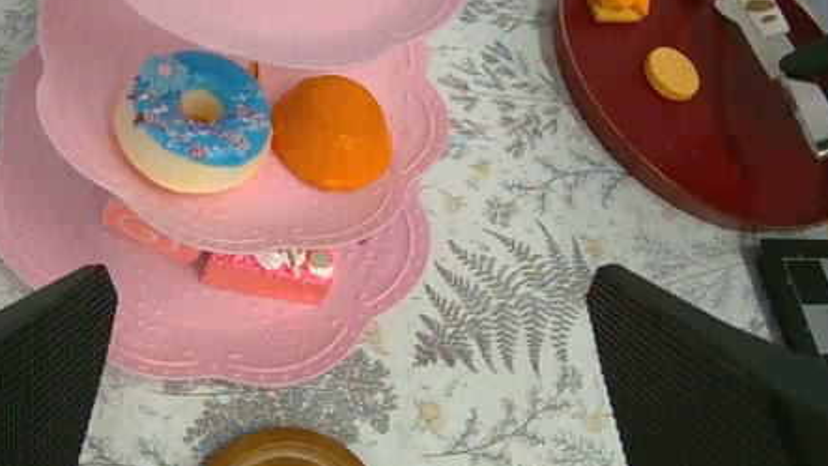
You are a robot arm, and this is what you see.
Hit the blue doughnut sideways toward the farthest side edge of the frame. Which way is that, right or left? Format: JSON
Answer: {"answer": "right"}
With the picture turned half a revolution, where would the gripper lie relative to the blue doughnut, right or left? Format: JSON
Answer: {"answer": "left"}
